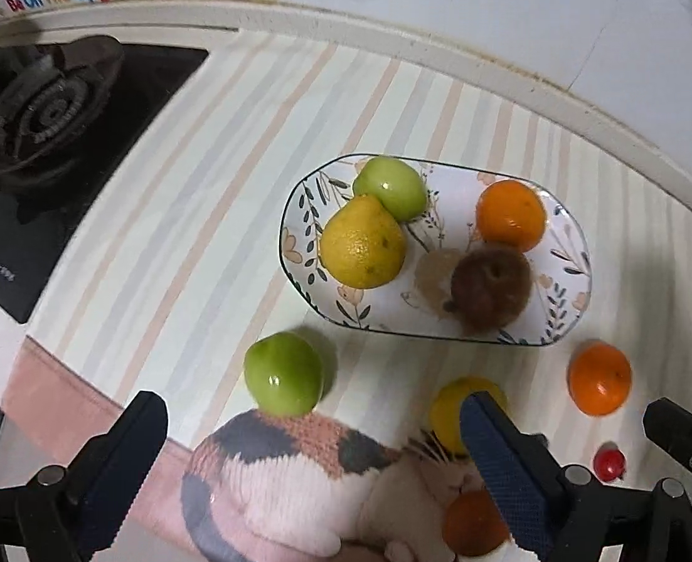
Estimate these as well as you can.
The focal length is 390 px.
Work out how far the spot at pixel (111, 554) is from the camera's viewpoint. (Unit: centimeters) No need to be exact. About 79 cm from the camera.
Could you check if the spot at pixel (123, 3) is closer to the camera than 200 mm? no
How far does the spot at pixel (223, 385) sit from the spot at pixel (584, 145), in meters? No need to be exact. Around 0.47 m.
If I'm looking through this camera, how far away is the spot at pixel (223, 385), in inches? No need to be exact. About 11 in from the camera.
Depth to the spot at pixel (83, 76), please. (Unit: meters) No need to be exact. 0.36 m.
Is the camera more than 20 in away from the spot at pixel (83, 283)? no
